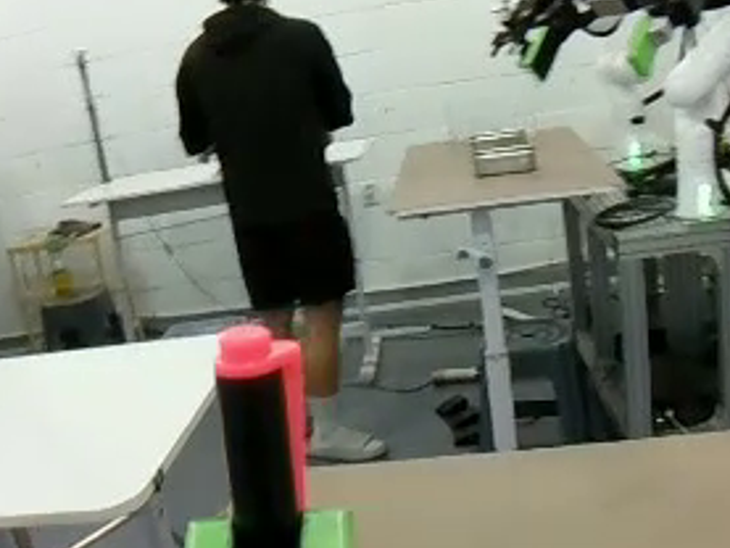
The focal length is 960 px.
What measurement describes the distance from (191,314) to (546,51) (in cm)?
394.5

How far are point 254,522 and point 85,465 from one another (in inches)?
39.96

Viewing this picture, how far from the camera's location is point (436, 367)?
3.742 m

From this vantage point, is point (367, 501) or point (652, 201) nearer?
point (367, 501)

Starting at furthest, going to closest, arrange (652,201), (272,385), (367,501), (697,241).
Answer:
(652,201) → (697,241) → (367,501) → (272,385)

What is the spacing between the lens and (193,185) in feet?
11.483

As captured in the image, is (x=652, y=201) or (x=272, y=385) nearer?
(x=272, y=385)

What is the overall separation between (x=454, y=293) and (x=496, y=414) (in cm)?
199.0

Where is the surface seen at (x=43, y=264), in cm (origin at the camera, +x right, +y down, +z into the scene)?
(-141.6, -4.9, 406.3)

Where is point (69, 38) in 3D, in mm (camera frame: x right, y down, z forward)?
(-1362, -1120, 4244)

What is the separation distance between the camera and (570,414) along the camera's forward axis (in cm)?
257.4

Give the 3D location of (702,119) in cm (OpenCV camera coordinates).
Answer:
(89.9, -41.1, 242.2)

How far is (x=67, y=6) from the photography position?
4214 mm

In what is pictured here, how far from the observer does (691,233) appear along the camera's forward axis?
7.663 feet

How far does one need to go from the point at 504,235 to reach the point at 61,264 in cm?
204.5

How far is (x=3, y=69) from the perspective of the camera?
4.305m

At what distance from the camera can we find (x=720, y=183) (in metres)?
2.408

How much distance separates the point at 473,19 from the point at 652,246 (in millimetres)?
2064

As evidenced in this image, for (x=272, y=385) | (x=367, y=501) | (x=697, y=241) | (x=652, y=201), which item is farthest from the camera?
(x=652, y=201)

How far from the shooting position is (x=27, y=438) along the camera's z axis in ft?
3.901

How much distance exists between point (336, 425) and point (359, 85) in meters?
1.648

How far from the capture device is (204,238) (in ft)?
14.560
